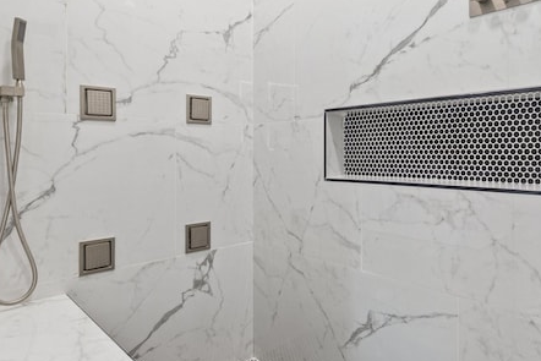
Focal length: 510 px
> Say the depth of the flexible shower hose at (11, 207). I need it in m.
1.71 meters
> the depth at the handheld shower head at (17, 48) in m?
1.68 meters
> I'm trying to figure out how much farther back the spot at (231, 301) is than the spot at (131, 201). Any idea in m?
0.34 meters
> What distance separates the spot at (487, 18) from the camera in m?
1.58 meters
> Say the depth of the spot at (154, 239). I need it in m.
2.12 meters
